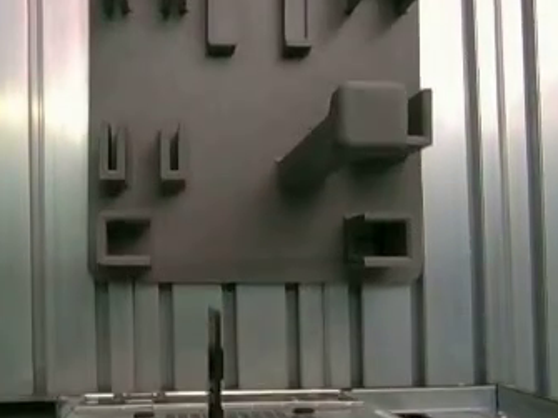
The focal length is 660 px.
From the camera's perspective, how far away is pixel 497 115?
456 mm

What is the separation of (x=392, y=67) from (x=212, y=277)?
0.173m

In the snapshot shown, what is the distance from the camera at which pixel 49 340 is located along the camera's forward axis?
0.385 m

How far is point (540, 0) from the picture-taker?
0.470m

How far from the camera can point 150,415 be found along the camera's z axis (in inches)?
12.65

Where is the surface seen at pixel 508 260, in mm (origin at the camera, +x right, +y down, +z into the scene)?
(145, 34, 446)

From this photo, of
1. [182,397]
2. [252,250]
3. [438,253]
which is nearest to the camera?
[182,397]

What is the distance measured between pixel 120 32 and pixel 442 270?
25.1 cm

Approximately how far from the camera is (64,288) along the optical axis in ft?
1.282

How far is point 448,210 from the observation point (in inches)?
17.39

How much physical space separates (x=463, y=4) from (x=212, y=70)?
17.1cm

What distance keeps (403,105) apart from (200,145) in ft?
0.516

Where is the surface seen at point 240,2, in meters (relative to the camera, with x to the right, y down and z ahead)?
(-0.025, -0.128, 0.425)

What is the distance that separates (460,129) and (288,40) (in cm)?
12.5

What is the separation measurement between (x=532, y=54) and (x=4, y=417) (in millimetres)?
393

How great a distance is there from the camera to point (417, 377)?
427 mm

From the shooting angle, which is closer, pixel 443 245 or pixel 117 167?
pixel 117 167

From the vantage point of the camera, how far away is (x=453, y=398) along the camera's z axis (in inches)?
16.46

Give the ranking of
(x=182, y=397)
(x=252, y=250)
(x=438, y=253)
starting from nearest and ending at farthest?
(x=182, y=397), (x=252, y=250), (x=438, y=253)

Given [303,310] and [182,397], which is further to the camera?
[303,310]

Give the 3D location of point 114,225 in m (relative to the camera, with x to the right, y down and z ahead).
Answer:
(-0.095, 0.009, 0.372)

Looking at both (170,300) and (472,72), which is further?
(472,72)

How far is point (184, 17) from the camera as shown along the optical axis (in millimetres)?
418
